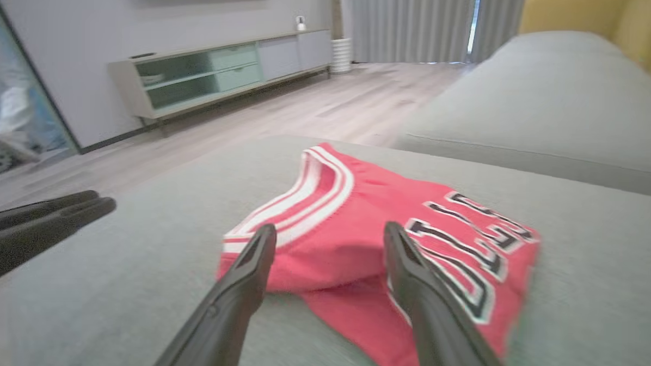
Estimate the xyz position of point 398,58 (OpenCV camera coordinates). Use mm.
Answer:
(976, -1670, 3759)

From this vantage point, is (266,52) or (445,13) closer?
(266,52)

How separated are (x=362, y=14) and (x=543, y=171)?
399.9cm

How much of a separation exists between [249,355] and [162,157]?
5.854ft

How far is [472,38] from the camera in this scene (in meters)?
3.177

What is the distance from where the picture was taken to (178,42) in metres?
2.192

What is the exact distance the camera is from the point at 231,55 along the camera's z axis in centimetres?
223.7

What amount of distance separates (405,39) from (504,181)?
386.5cm

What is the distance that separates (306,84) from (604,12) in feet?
8.196

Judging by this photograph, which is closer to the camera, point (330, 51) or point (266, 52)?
point (266, 52)

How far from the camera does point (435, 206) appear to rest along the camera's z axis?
0.194 metres

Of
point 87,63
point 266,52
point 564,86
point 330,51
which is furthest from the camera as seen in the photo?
point 330,51

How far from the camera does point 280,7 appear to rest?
9.325ft

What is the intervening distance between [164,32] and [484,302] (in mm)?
2650

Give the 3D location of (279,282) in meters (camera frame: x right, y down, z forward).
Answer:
(-0.032, 0.070, 0.182)

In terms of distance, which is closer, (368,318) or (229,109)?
(368,318)

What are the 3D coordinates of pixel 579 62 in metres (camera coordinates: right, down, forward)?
(0.825, -0.394, 0.871)

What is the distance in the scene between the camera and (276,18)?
111.55 inches

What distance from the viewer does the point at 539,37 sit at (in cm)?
164.7

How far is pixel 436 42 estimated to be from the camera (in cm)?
339.8

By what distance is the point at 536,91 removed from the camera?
61.5 centimetres

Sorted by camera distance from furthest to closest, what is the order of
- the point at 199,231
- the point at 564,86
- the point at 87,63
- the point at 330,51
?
the point at 330,51 > the point at 87,63 > the point at 564,86 > the point at 199,231

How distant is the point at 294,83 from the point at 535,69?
2.703m
